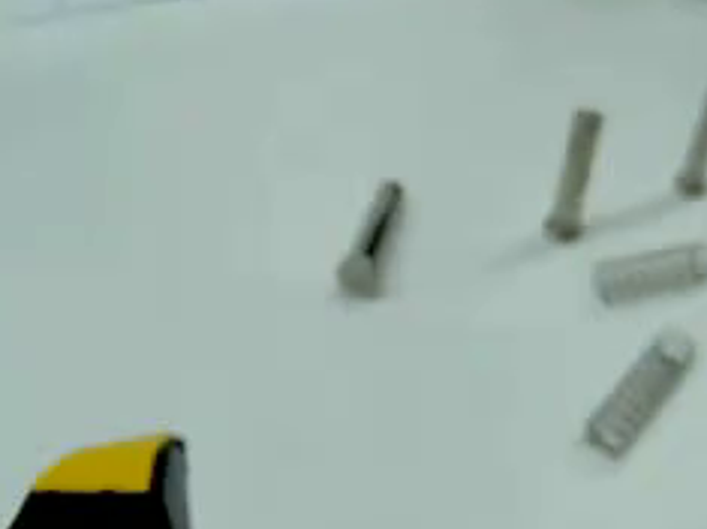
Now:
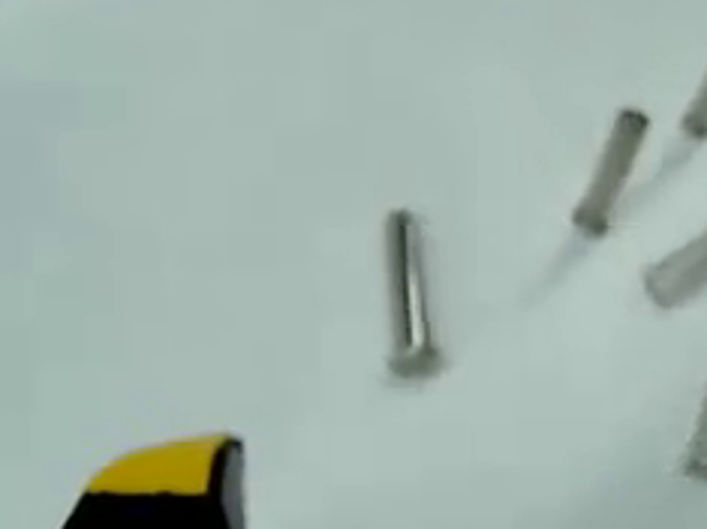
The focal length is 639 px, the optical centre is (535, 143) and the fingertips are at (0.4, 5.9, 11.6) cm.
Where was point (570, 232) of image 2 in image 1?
[537, 234]
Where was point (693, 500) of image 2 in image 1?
[586, 467]
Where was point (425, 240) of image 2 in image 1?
[404, 207]
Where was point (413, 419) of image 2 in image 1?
[349, 332]
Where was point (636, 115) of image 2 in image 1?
[589, 115]
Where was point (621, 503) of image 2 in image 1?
[522, 453]
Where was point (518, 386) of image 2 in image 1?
[449, 327]
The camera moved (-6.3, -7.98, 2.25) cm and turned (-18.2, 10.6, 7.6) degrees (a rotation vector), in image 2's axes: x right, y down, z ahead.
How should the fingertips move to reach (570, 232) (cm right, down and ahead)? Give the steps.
Match in image 1: (537, 234)
Lens distortion: small
With the camera's turn undone = (537, 234) rotated by (18.2, -10.6, -7.6) degrees = (415, 36)
Disparity in y = 36 - 232 = -196 px
Pixels from centre = 36 - 143 = -107 px
Depth = (focal length * move down - pixels from centre * move ahead) / disparity = (639 * (-7.98) - (-107) * 2.25) / (-196) = (-5099.22 - (-240.75)) / (-196) = -4858.47 / (-196) = 24.8 cm
Right of the camera = (x - centre x) * depth / focal length = (570 - 535) * 24.8 / 639 = 1.4 cm
Down from the camera = (y - centre y) * depth / focal length = (232 - 143) * 24.8 / 639 = 3.5 cm
From the fingertips = (right, down, depth) - fingertips = (1.4, 3.5, 24.8) - (0.4, 5.9, 11.6) = (1.0, -2.4, 13.2) cm
If I closed now, would that point be between the fingertips? no
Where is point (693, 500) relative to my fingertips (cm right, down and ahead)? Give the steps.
Match in image 1: (586, 467)
Lens distortion: too large to triangulate
Depth by eye ≈ 18.2 cm
Right of the camera ≈ 5.2 cm
Down from the camera ≈ 11.7 cm
From the fingertips = (right, down, depth) - fingertips = (5.2, 11.7, 18.2) - (0.4, 5.9, 11.6) = (4.8, 5.8, 6.6) cm
If I closed now, would that point be between the fingertips? no
